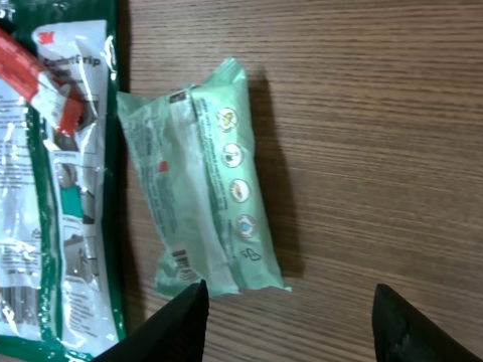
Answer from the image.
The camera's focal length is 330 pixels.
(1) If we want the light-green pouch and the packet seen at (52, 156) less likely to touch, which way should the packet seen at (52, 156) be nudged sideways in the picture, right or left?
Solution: Left
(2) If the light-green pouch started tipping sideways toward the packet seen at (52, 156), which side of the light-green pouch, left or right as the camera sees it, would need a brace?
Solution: Left
